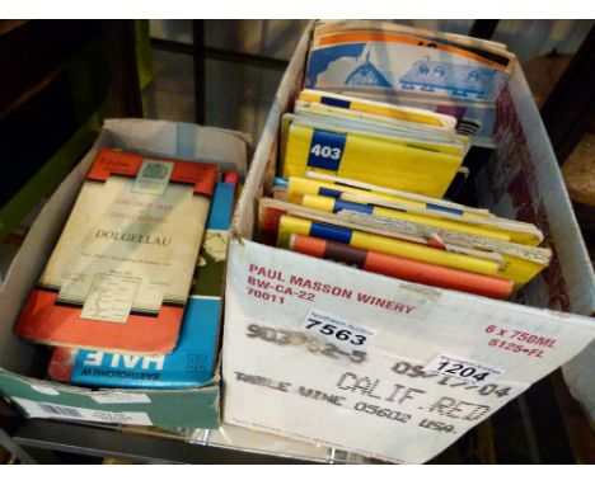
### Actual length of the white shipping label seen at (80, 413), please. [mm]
Around 125 millimeters long.

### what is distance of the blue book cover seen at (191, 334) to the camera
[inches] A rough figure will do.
The blue book cover seen at (191, 334) sits about 20 inches away.

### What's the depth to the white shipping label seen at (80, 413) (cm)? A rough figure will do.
Its depth is about 53 centimeters.

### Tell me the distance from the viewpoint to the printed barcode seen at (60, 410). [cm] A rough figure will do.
53 centimeters, roughly.

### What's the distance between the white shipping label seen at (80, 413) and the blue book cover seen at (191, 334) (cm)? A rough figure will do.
Around 13 centimeters.

